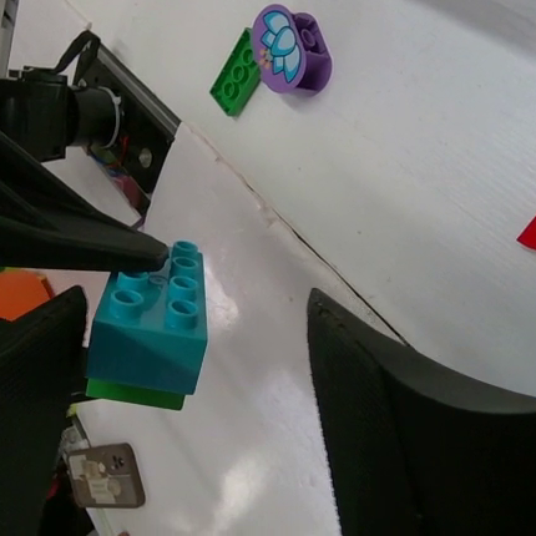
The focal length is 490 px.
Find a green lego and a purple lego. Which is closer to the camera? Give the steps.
Green lego: at (236, 84), depth ≈ 40.4 cm
Purple lego: at (292, 55), depth ≈ 33.2 cm
Compare the depths: 33.2 < 40.4
Closer to the camera: purple lego
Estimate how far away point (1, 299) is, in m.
0.679
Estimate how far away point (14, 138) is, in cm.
43.0
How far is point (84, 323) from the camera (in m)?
0.141
